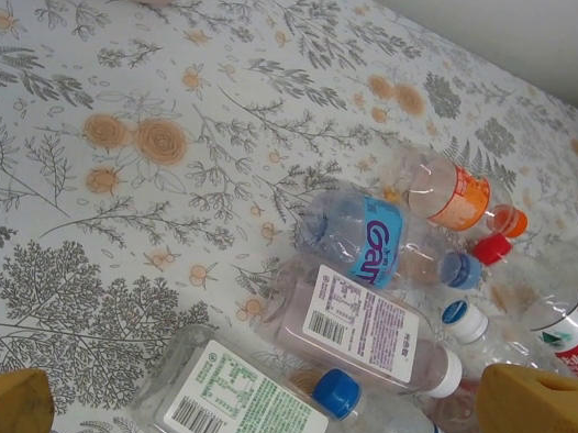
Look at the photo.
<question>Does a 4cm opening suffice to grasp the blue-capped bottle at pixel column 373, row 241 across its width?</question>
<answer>No</answer>
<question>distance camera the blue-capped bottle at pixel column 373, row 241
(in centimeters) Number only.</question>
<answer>32.0</answer>
